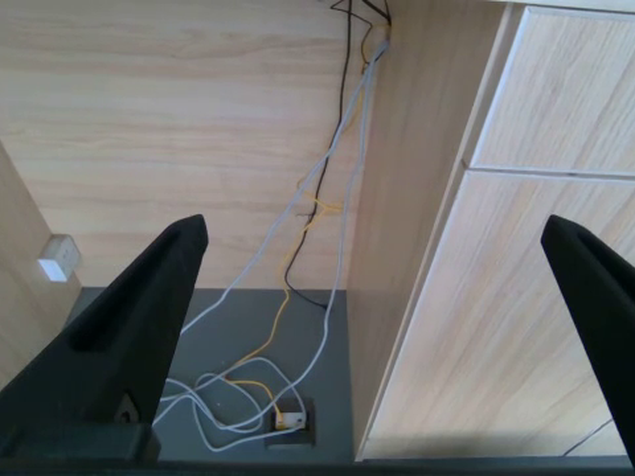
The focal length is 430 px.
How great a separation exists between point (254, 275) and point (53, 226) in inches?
18.11

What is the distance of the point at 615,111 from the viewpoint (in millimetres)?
310

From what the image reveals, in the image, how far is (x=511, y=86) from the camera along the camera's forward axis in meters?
0.298

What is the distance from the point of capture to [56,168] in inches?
37.34

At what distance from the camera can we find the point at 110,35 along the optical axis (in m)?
0.767

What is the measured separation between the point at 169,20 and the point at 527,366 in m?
0.747

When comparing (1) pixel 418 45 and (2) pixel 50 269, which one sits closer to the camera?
(1) pixel 418 45

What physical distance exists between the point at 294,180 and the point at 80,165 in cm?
42.7

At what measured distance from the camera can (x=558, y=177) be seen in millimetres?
353

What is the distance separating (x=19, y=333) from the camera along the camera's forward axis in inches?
37.78

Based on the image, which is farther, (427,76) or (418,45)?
(418,45)

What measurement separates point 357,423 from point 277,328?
13.10 inches

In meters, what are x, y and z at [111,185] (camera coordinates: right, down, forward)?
(-0.425, -0.105, 0.977)

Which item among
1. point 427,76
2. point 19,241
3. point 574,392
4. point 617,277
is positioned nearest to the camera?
point 617,277

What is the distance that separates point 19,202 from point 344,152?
2.159ft

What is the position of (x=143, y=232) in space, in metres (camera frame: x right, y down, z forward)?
(-0.395, -0.009, 1.067)

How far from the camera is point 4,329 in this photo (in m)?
0.919

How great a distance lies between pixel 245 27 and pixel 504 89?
0.562 meters

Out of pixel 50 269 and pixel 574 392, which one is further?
pixel 50 269

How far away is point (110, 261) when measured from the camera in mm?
1132

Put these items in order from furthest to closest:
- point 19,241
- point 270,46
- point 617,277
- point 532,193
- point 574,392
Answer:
point 19,241 → point 270,46 → point 574,392 → point 532,193 → point 617,277

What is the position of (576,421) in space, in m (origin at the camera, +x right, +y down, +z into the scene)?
(0.426, 0.302, 0.711)

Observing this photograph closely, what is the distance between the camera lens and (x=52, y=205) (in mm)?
1017
